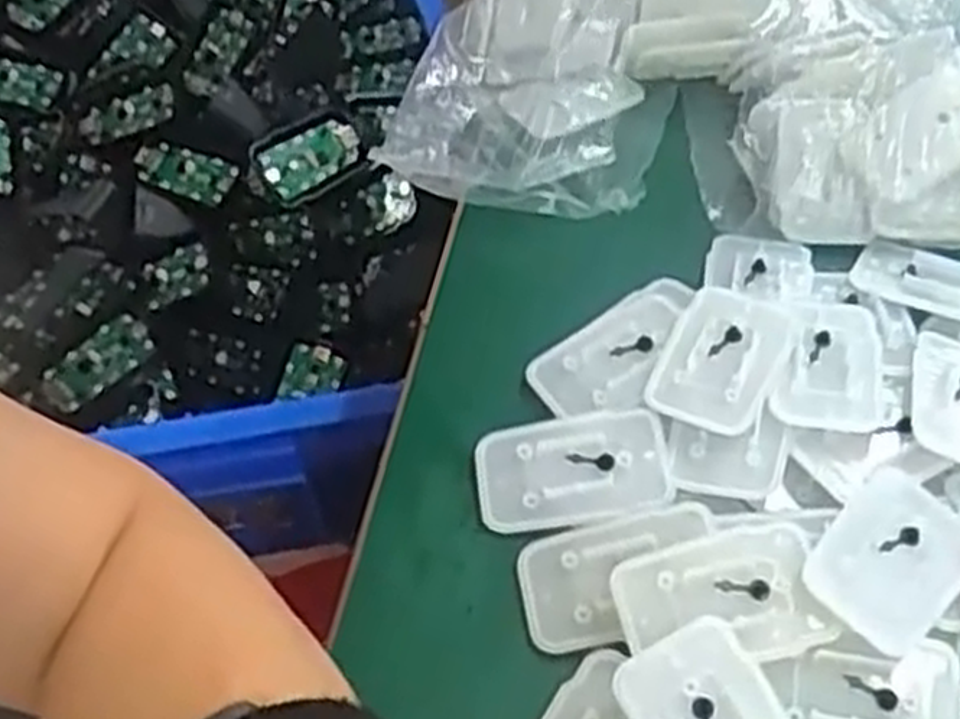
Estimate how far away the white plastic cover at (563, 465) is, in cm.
42.5
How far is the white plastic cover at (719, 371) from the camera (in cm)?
45.2
